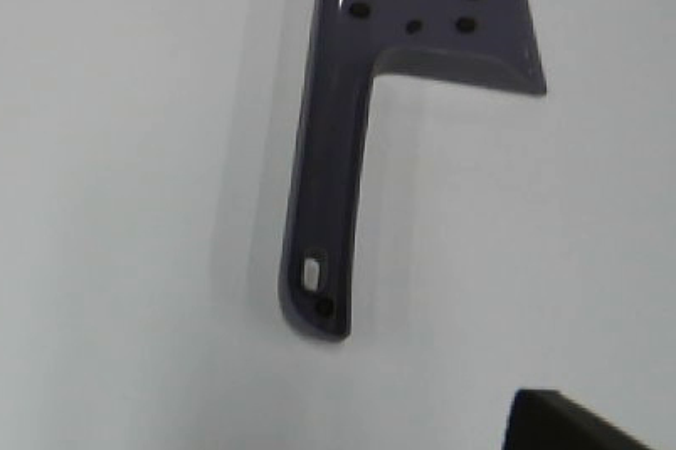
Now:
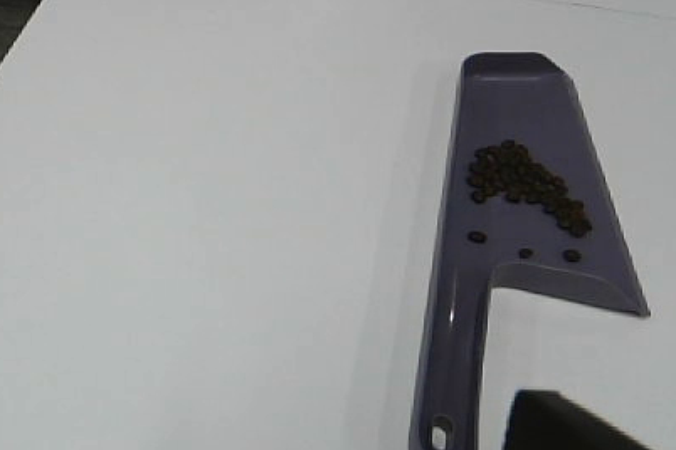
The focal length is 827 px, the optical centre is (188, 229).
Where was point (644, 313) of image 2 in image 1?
[542, 92]
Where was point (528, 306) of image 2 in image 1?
[413, 92]
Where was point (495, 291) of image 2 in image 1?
[377, 80]
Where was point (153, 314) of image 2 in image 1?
out of view
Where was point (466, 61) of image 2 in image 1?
out of view
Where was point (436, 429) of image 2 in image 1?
[308, 261]
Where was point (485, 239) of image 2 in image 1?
[368, 12]
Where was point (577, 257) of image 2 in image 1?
[472, 27]
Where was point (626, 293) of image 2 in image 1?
[524, 67]
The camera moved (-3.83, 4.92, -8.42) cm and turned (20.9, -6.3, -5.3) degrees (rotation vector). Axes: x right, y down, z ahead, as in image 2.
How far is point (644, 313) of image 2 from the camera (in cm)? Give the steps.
Match in image 1: (542, 92)
Lens distortion: small
With the camera's turn undone = (542, 92) rotated by (-20.9, 6.3, 5.3) degrees = (660, 439)
Disparity in y = 439 - 313 = 126 px
Pixels from centre = 439 - 229 = 210 px
Depth = (focal length · move down - pixels from centre · move ahead) / disparity = (827 · 4.92 - 210 · (-8.42)) / 126 = (4068.84 - (-1768.2)) / 126 = 5837.04 / 126 = 46.3 cm
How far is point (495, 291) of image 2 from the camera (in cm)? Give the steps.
Match in image 1: (377, 80)
Lens distortion: small
With the camera's turn undone = (377, 80) rotated by (-20.9, 6.3, 5.3) degrees = (477, 408)
Disparity in y = 408 - 291 = 117 px
Pixels from centre = 408 - 229 = 179 px
Depth = (focal length · move down - pixels from centre · move ahead) / disparity = (827 · 4.92 - 179 · (-8.42)) / 117 = (4068.84 - (-1507.18)) / 117 = 5576.02 / 117 = 47.7 cm
